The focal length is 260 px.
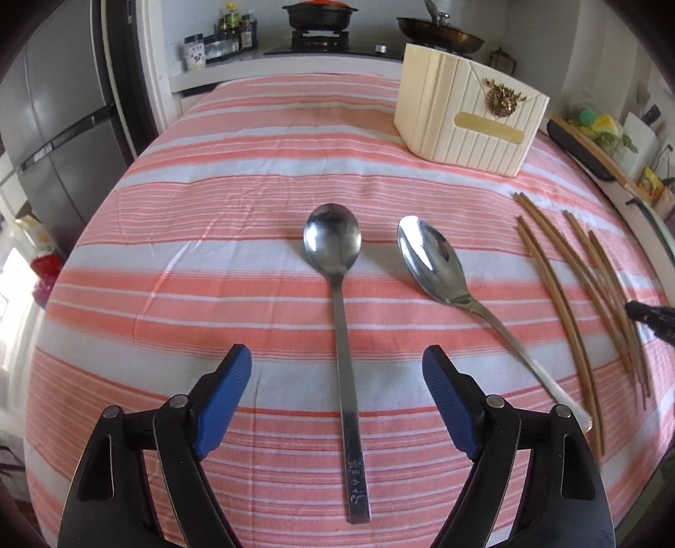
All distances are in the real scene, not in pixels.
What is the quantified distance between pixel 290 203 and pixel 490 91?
22.6 cm

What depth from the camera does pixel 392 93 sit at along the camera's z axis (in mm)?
413

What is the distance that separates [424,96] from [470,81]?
0.053m

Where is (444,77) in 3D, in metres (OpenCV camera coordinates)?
(0.102, -0.188, 0.173)

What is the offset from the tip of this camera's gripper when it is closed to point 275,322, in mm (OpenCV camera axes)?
(-32, -12, 5)

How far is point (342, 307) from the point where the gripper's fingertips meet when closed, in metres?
0.023

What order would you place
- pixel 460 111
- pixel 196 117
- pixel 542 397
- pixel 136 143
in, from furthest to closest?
pixel 136 143
pixel 196 117
pixel 460 111
pixel 542 397

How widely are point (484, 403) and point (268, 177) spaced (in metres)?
0.222

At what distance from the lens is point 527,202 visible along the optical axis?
0.221 meters

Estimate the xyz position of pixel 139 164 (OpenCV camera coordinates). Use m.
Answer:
(-0.246, -0.144, 0.236)

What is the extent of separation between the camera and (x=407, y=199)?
0.668 feet

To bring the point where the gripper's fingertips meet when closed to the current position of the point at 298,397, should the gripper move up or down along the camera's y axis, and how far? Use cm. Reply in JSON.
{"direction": "down", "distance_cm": 2.1}

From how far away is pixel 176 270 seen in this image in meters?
0.150

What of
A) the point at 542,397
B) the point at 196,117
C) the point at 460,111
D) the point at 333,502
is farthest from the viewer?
the point at 196,117

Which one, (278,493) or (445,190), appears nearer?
(278,493)

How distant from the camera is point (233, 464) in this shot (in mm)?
90

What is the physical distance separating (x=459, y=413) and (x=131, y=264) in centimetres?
21.6

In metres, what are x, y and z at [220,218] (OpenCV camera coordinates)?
(-0.086, -0.045, 0.179)

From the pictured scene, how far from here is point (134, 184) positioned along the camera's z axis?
0.691 feet

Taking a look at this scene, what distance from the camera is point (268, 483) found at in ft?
0.286

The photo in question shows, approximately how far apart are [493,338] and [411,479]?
0.312 ft

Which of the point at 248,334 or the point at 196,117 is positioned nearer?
the point at 248,334

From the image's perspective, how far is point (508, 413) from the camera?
62 millimetres

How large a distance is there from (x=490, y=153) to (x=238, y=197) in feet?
0.879

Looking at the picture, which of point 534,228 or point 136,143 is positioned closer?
point 534,228

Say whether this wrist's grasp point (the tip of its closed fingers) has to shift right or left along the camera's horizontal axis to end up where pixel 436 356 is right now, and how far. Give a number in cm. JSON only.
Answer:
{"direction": "right", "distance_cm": 4.2}

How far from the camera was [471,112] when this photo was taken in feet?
0.645
